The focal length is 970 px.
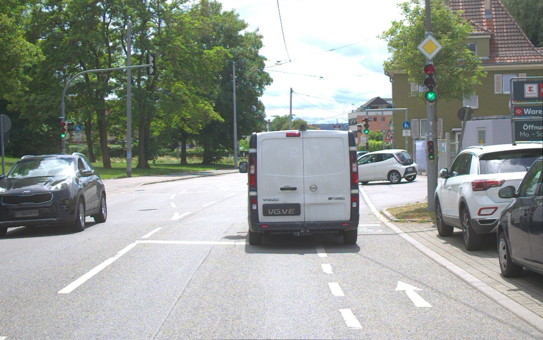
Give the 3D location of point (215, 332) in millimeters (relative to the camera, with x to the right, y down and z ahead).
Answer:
(-472, 1433, 8459)

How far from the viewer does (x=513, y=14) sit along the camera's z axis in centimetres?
6554

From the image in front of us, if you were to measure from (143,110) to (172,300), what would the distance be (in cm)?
6324

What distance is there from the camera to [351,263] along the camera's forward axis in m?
13.6

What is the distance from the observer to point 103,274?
12317 millimetres

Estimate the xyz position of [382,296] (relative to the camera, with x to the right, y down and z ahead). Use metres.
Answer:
(1.23, 1.40, 10.56)

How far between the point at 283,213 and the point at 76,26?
60478 mm

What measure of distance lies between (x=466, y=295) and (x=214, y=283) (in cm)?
297

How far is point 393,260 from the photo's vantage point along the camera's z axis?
14091 mm

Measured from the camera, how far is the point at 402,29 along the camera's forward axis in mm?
23100

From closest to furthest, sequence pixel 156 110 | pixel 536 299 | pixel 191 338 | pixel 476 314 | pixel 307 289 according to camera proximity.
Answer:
pixel 191 338 < pixel 476 314 < pixel 536 299 < pixel 307 289 < pixel 156 110

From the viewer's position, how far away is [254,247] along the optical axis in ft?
52.8

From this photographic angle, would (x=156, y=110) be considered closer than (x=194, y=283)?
No

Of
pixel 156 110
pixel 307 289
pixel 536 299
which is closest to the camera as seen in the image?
pixel 536 299

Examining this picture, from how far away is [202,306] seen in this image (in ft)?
31.9

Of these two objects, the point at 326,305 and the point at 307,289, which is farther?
the point at 307,289

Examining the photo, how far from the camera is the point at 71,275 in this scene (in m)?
12.1

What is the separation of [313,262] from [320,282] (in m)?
2.31

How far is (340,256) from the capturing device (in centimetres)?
1475

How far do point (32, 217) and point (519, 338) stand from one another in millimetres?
13475

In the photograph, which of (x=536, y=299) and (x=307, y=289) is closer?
(x=536, y=299)

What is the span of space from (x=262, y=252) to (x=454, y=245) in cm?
315

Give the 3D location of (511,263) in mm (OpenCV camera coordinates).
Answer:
(2868, 1143, 11509)
